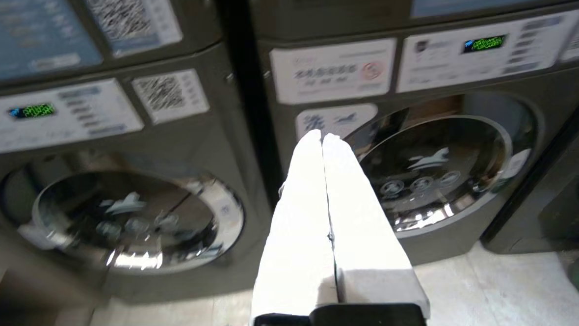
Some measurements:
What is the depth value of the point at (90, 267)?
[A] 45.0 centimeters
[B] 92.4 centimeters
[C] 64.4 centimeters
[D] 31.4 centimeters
B
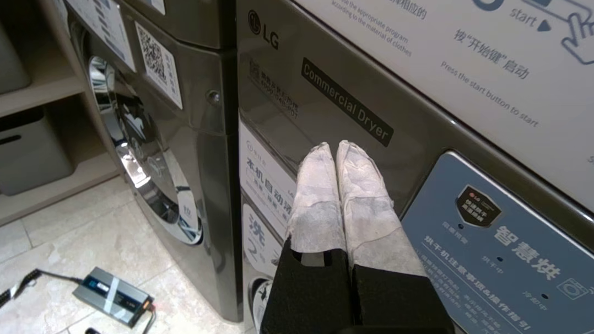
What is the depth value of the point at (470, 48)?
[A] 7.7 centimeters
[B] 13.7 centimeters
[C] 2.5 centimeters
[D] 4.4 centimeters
B
